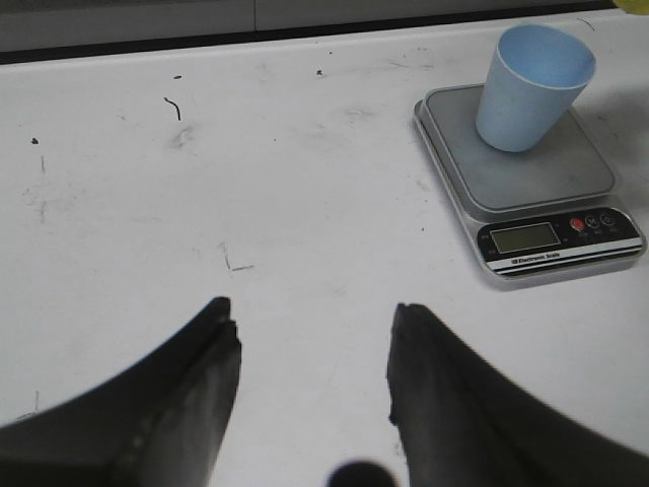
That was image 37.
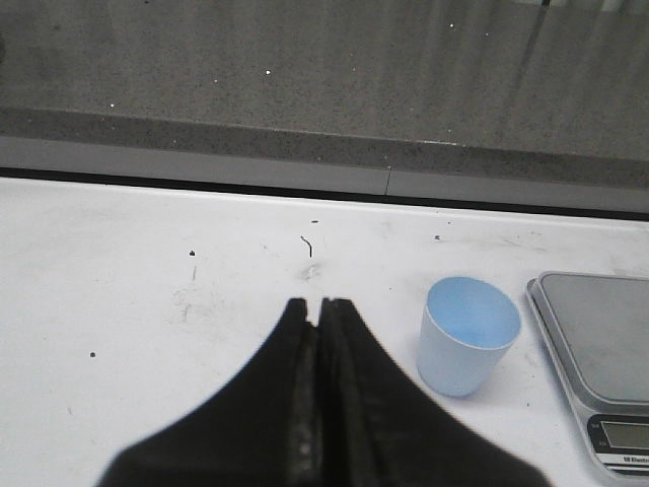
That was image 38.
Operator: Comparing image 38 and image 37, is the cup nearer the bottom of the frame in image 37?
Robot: No
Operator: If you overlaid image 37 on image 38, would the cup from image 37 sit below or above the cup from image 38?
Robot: Above
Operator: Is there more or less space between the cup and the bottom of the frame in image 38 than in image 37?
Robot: Less
